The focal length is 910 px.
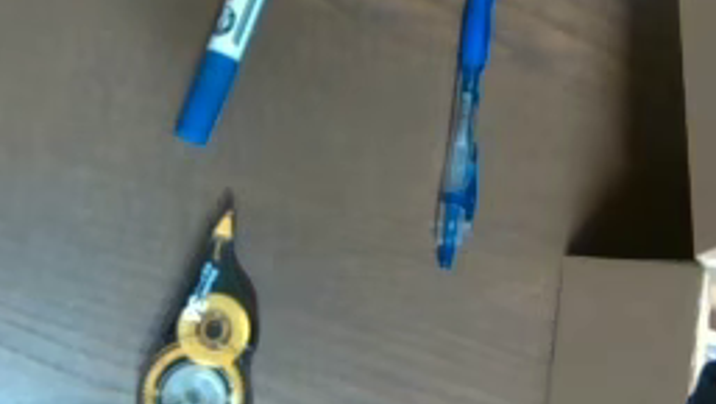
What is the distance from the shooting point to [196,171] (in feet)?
1.248

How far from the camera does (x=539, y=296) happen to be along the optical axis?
41.8 centimetres

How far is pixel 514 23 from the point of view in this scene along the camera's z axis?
41.7cm

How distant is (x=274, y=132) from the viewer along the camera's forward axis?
0.389 meters

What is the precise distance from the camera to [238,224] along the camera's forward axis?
0.384 meters

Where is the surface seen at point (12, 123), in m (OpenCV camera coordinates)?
(-0.143, -0.032, 0.361)

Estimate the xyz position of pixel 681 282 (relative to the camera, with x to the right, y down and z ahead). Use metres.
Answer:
(0.117, 0.028, 0.352)

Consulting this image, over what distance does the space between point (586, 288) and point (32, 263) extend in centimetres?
23.2

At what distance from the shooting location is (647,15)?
43.4 cm

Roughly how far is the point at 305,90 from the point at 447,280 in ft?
0.337

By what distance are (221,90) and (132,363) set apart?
118 millimetres

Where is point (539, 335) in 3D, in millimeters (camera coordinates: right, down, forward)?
(78, 57, 418)

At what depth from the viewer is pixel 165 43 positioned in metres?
0.377

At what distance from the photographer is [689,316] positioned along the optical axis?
0.344 meters

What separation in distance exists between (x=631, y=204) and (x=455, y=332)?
101mm

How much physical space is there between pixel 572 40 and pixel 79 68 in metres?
0.223

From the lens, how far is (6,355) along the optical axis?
36.0cm

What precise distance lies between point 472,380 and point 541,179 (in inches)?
3.67

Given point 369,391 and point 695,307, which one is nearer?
point 695,307
